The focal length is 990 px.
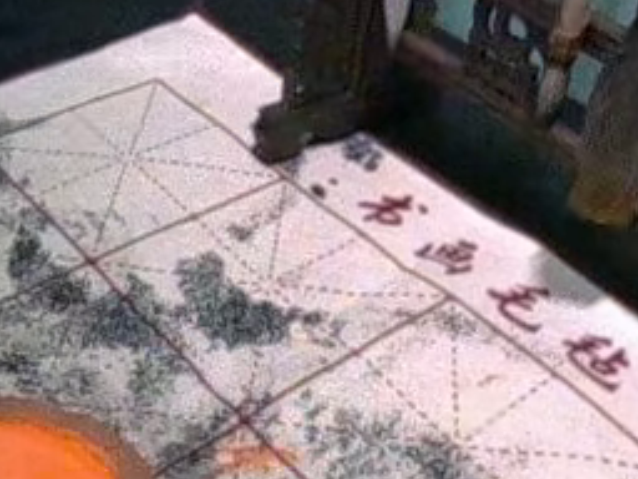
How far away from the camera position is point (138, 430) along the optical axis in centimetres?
31.9

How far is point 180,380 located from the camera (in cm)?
33.7

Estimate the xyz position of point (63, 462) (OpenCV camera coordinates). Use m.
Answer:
(-0.076, 0.066, 0.285)

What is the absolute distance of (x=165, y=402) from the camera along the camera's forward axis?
32.9 cm

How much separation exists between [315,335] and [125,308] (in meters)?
0.071

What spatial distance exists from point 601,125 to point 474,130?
161mm

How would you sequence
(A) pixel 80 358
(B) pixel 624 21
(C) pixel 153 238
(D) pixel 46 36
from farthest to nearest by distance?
(D) pixel 46 36 → (B) pixel 624 21 → (C) pixel 153 238 → (A) pixel 80 358

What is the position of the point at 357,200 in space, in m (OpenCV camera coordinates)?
(0.016, -0.016, 0.423)

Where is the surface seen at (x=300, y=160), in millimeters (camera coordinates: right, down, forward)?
(-9, -35, 443)

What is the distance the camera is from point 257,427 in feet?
1.061

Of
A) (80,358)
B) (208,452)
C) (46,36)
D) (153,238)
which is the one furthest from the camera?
(46,36)

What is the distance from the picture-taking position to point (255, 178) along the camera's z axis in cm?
43.1

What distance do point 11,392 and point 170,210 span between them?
0.112 metres

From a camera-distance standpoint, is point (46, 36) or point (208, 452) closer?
point (208, 452)

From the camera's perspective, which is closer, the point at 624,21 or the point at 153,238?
the point at 153,238

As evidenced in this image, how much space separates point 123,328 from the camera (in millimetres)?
354

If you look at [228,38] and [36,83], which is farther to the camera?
[228,38]

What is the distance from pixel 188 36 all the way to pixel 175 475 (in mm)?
281

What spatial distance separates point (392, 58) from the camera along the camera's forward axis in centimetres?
42.1

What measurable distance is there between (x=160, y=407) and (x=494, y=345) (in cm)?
12.2

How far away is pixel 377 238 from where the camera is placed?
40.5 centimetres

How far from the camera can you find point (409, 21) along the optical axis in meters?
0.412

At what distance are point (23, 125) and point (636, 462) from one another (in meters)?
0.297
